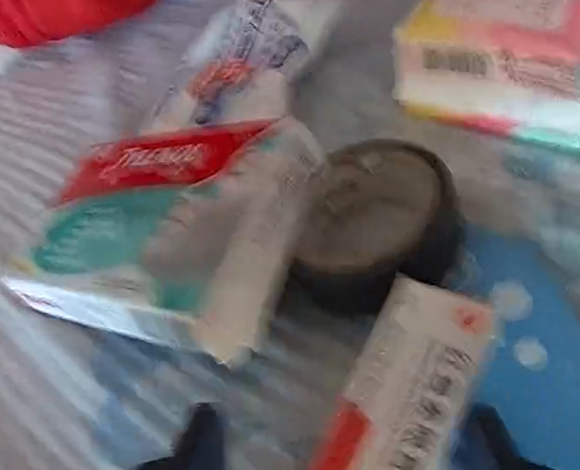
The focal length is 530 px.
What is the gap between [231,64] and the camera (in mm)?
223

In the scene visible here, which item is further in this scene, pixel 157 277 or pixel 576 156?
pixel 576 156

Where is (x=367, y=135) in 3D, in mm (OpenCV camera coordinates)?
(29, -37, 194)

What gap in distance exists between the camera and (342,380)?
137 millimetres

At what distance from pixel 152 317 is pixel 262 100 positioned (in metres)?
0.109

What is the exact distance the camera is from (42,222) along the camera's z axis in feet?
0.588

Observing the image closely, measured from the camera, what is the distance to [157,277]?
0.137 m

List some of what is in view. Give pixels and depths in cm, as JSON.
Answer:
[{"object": "long red-and-white carton", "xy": [383, 457], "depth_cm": 10.2}, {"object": "black tape roll", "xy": [374, 225], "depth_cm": 14.0}, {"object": "pastel pack", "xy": [512, 45], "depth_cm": 15.2}]

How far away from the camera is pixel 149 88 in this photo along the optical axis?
26.0 cm

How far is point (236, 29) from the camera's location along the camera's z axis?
9.11 inches

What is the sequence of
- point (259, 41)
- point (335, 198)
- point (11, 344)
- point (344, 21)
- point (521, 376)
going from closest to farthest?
1. point (521, 376)
2. point (335, 198)
3. point (11, 344)
4. point (259, 41)
5. point (344, 21)

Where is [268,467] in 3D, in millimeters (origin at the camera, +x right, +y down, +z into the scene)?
(-6, 59, 126)

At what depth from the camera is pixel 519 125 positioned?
0.169 metres

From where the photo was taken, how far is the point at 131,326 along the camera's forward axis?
14.5cm

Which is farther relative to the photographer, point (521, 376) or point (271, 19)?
point (271, 19)

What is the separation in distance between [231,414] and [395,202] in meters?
0.073

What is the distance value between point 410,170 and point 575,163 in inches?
2.59

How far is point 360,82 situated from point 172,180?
0.098 m
